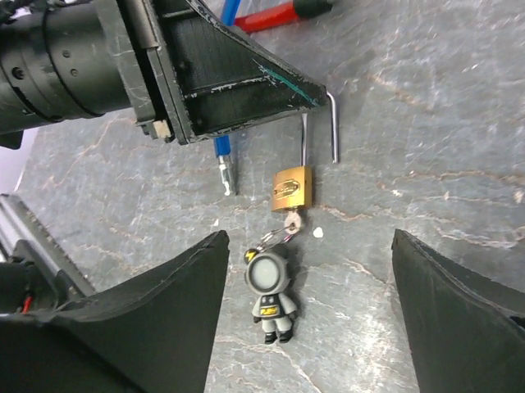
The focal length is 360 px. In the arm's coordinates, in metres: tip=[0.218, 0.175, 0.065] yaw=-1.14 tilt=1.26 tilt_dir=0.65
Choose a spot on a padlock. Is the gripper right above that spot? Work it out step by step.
Padlock: at (292, 188)
Going straight down, the gripper lands at: (373, 255)
Error right in the image ≈ -0.048 m
Error up in the image ≈ 0.045 m
Image right, in the arm's axes = (cos(yaw), sin(yaw)) = (cos(-1.14), sin(-1.14)) = (0.418, -0.909)
Image up, in the arm's axes = (-sin(yaw), cos(yaw)) = (0.909, 0.418)
Move = error right * image right + error up * image up = -0.048 * (0.418, -0.909) + 0.045 * (0.909, 0.418) = (0.021, 0.062) m
Goal = tip + move = (0.218, 0.175) + (0.021, 0.062) = (0.239, 0.237) m
Length of the move = sqrt(0.021^2 + 0.062^2) = 0.065 m
Lined up (within 0.02 m)? 0.065 >= 0.02, so no
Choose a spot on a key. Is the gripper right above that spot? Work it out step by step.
Key: at (293, 221)
Going straight down, the gripper lands at: (373, 255)
Error right in the image ≈ -0.050 m
Error up in the image ≈ 0.025 m
Image right, in the arm's axes = (cos(yaw), sin(yaw)) = (cos(-1.14), sin(-1.14)) = (0.418, -0.909)
Image up, in the arm's axes = (-sin(yaw), cos(yaw)) = (0.909, 0.418)
Move = error right * image right + error up * image up = -0.050 * (0.418, -0.909) + 0.025 * (0.909, 0.418) = (0.002, 0.056) m
Goal = tip + move = (0.218, 0.175) + (0.002, 0.056) = (0.220, 0.231) m
Length of the move = sqrt(0.002^2 + 0.056^2) = 0.056 m
Lined up (within 0.02 m)? 0.056 >= 0.02, so no
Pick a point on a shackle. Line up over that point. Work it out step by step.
Shackle: at (334, 131)
Going straight down, the gripper lands at: (373, 255)
Error right in the image ≈ -0.022 m
Error up in the image ≈ 0.083 m
Image right, in the arm's axes = (cos(yaw), sin(yaw)) = (cos(-1.14), sin(-1.14)) = (0.418, -0.909)
Image up, in the arm's axes = (-sin(yaw), cos(yaw)) = (0.909, 0.418)
Move = error right * image right + error up * image up = -0.022 * (0.418, -0.909) + 0.083 * (0.909, 0.418) = (0.066, 0.055) m
Goal = tip + move = (0.218, 0.175) + (0.066, 0.055) = (0.284, 0.230) m
Length of the move = sqrt(0.066^2 + 0.055^2) = 0.086 m
Lined up to begin with (within 0.02 m)? 0.086 >= 0.02, so no
